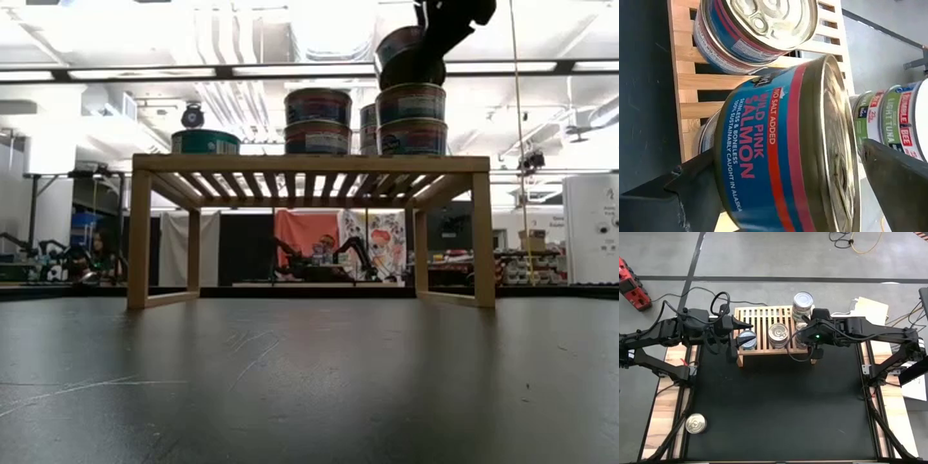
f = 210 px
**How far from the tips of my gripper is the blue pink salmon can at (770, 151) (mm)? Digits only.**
40

